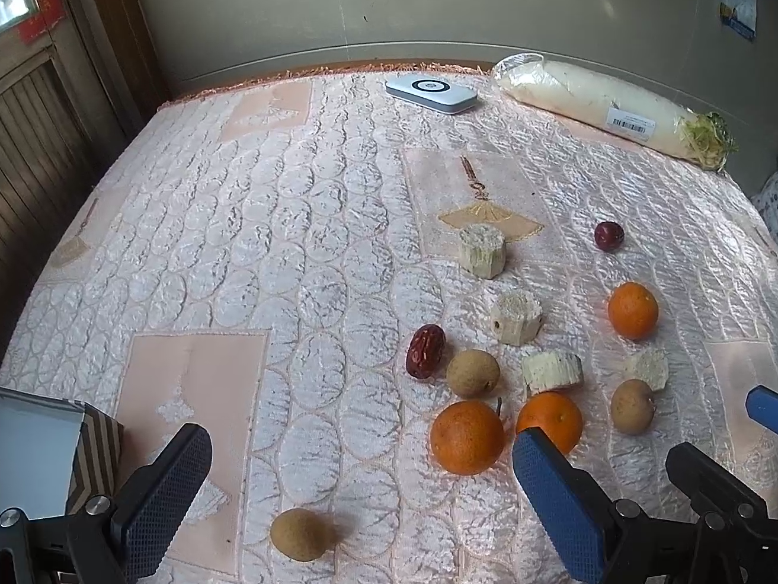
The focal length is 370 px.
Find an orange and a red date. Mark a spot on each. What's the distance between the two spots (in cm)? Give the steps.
Orange: pixel (548, 411), depth ≈ 14.3 cm
Red date: pixel (426, 347), depth ≈ 17.4 cm
Gap across the image ≈ 5.8 cm
Depth gap = 17.4 - 14.3 = 3.1 cm
Straight-line distance = sqrt(gap across the image^2 + depth gap^2) = sqrt(5.8^2 + 3.1^2) = 6.6 cm
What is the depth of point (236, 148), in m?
0.325
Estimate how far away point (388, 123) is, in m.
0.324
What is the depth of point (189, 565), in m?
0.139
